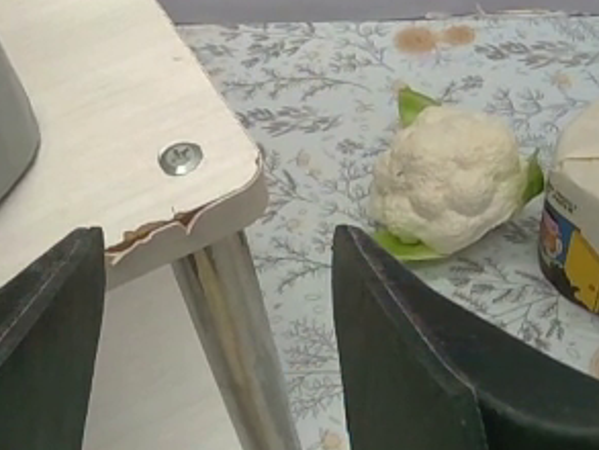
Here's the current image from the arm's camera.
With respect to the metal leg at pixel column 215, row 277, where is the cauliflower at pixel column 452, row 178 in depth from the camera: farther or closer?
Answer: farther
Is the measured width of the cauliflower at pixel column 452, row 178 below 4 cm? True or false?
Answer: False
Which way does the printed label at pixel column 575, row 266 need to move relative to the camera to reach the metal leg at pixel column 215, row 277, farther or closer?
Answer: closer
With the metal leg at pixel column 215, row 277 as reference, answer right or left: where is the cauliflower at pixel column 452, row 178 in the image?
Answer: right
